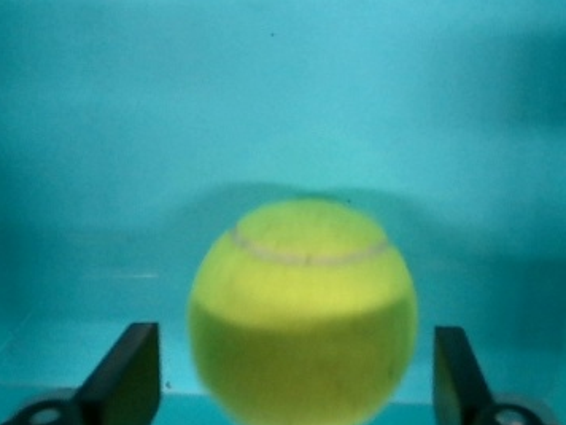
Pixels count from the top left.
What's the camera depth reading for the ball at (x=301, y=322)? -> About 17.4 cm
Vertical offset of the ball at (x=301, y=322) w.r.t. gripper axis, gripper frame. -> 0.4 cm up
